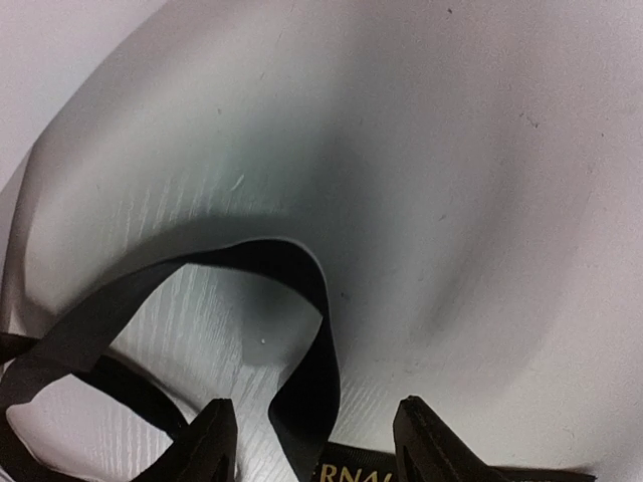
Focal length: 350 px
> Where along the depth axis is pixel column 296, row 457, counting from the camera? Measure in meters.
Its depth is about 0.110 meters.
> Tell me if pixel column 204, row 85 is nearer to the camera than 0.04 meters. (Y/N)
N
